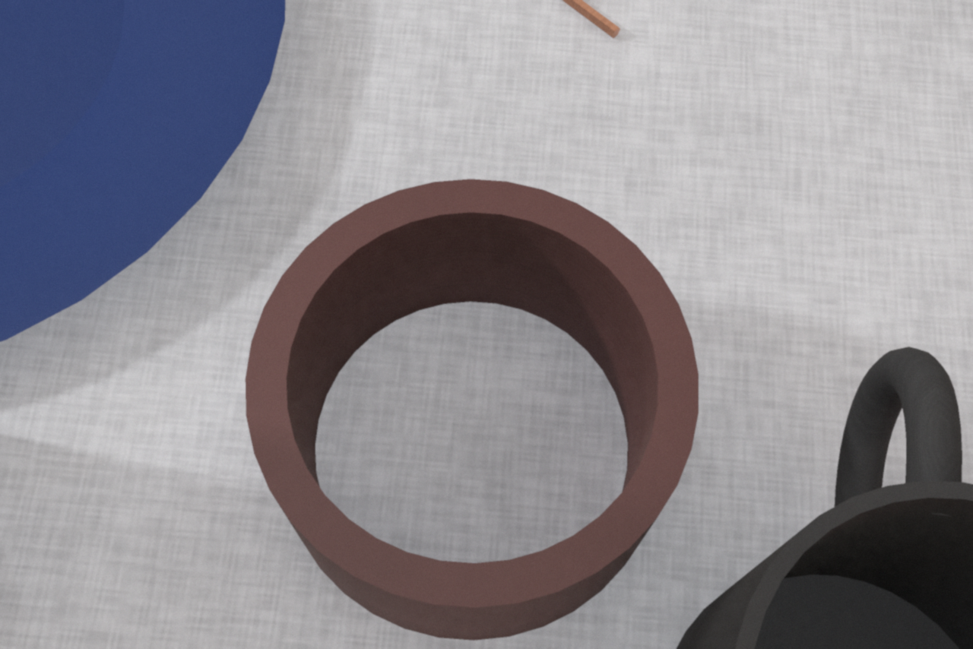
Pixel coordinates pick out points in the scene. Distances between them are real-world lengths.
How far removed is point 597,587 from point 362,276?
86mm

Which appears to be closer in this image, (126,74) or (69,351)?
(69,351)

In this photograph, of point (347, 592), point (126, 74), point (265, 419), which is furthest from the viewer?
point (126, 74)

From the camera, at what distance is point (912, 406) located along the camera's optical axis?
0.213 meters

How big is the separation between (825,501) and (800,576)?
2.1cm

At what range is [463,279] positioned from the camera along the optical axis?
0.278 m

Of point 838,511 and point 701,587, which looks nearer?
point 838,511

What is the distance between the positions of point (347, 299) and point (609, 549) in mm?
83

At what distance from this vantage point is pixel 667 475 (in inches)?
8.83

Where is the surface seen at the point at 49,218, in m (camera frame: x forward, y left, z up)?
(0.286, 0.110, 0.027)

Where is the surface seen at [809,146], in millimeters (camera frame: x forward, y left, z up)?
(310, -89, 49)

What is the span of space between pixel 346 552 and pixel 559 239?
0.267ft

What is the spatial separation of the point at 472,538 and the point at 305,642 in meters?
0.045

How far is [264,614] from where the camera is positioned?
25.9 centimetres

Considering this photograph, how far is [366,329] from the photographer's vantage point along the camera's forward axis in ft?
0.919

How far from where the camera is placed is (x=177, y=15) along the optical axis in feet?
1.021

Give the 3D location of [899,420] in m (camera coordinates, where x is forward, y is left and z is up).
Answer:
(0.280, -0.102, -0.024)

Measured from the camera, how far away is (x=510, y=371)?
0.930 ft

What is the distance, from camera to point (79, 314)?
0.287 metres

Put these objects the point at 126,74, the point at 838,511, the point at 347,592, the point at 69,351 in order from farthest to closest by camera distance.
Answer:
the point at 126,74
the point at 69,351
the point at 347,592
the point at 838,511

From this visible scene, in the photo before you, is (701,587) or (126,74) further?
(126,74)

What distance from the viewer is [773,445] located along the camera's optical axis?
277 mm

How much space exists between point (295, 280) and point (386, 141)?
8.1cm
